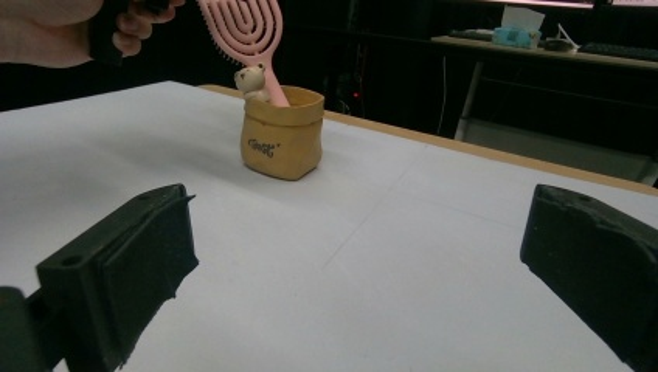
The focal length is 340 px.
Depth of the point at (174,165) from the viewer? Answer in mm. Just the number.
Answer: 352
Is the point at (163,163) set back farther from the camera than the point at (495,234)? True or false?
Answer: true
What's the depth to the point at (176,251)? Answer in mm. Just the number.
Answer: 80
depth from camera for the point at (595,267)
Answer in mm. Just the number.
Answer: 68
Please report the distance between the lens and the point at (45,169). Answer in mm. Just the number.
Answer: 325
